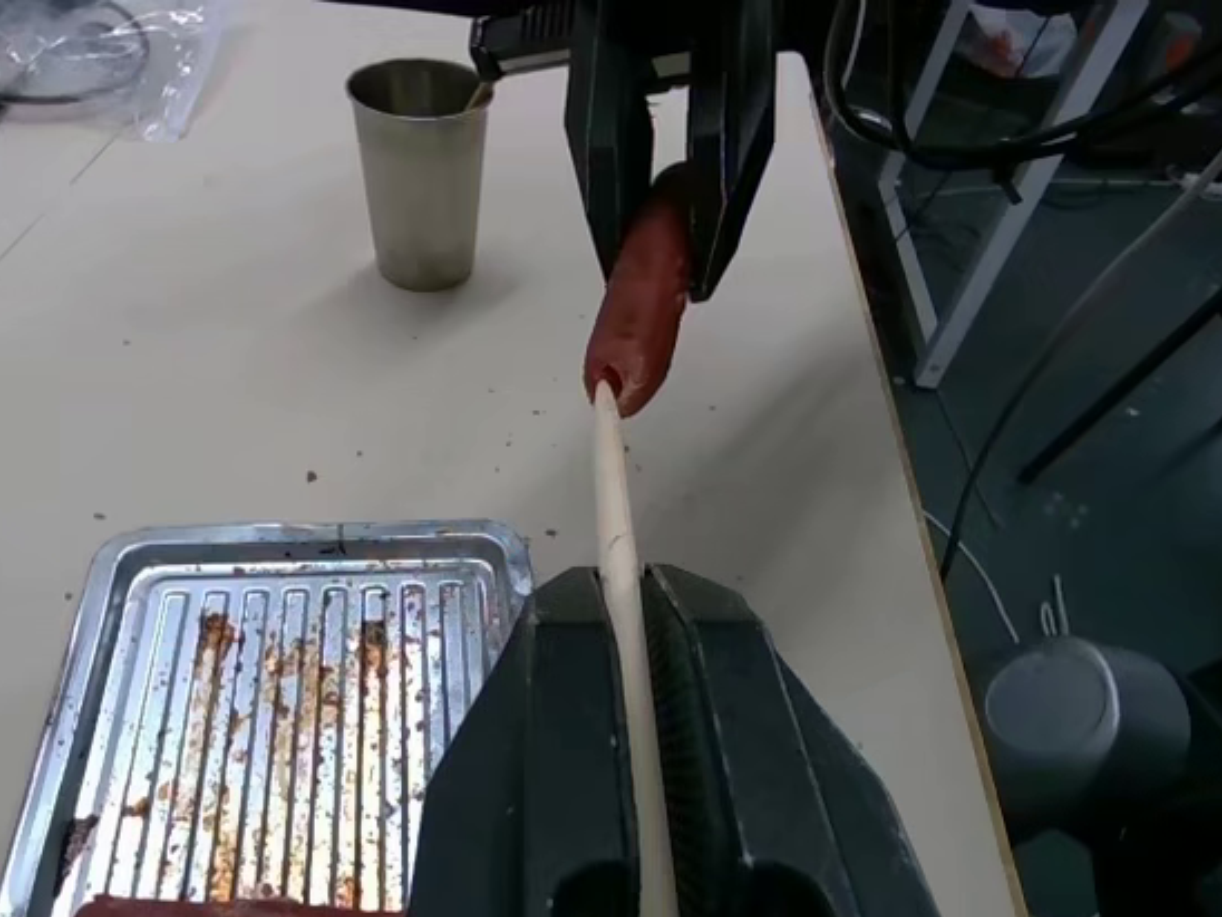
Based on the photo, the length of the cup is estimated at 10 cm.
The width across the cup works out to 5 cm.
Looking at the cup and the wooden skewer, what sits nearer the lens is the wooden skewer.
